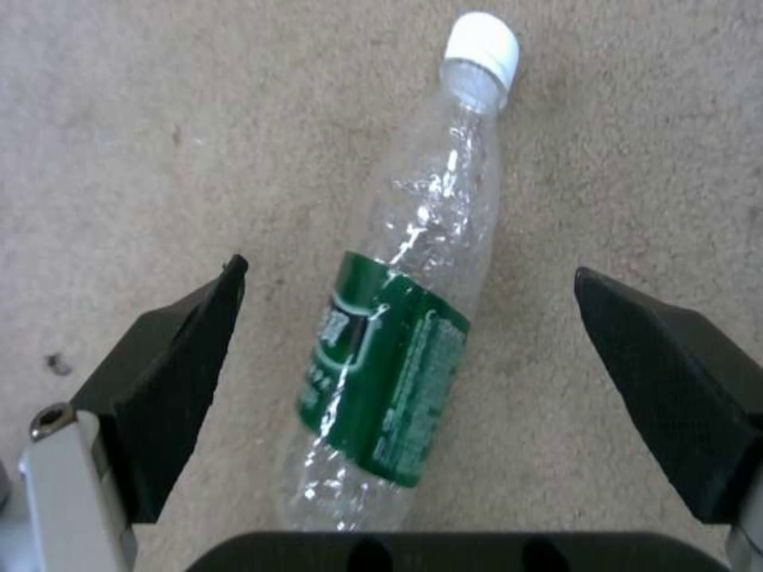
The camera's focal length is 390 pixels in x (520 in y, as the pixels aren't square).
### narrower than 3 cm, the green label? Format: JSON
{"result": false}

### distance the bottle at (x=400, y=307) and the green label at (x=390, y=338)
In centimeters, please. Format: JSON
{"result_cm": 0.8}

### For this image, determine the depth of the bottle. In centimeters, please. Format: JSON
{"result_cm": 12.5}

